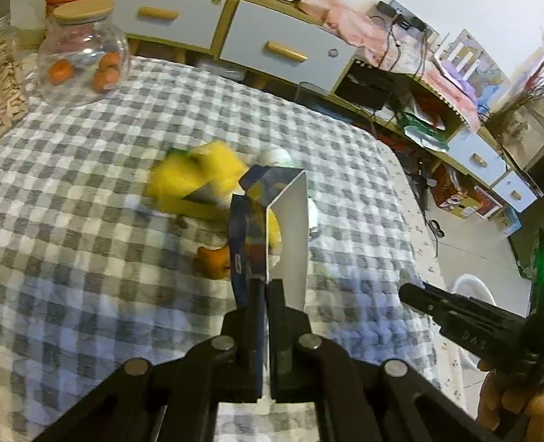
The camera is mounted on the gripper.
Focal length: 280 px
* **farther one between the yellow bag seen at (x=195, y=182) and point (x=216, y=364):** the yellow bag seen at (x=195, y=182)
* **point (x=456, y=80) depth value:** 79.4 cm
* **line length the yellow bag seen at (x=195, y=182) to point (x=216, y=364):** 18.1 cm
